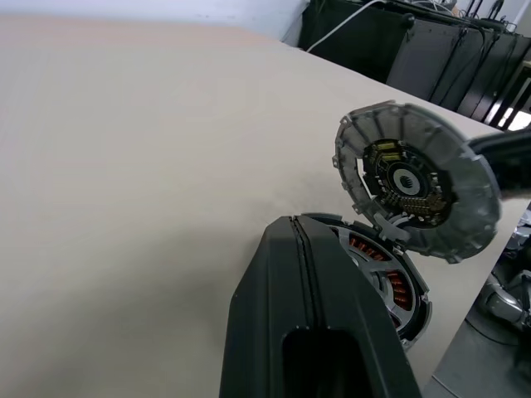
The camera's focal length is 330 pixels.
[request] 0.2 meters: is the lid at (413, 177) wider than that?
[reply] No.
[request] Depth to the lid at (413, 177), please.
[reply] 5.7 inches.
